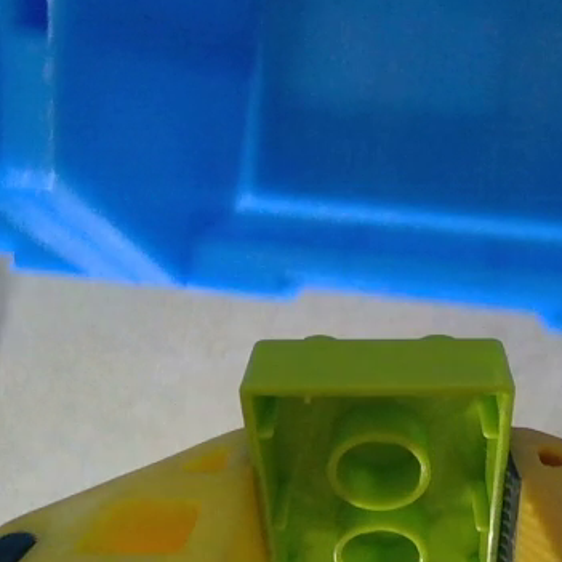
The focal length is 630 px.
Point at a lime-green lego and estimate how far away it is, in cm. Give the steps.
Position in the image: (378, 437)
Edges: (258, 473), (503, 473)
Size in pixels = 503 - 258 = 245 px
True size ≈ 3.0 cm
Depth = focal length · true size / size in pixels = 630 · 3.0 / 245 = 7.7 cm
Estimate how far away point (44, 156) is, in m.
0.113
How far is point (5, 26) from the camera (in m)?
0.110
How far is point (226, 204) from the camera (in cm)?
20.2
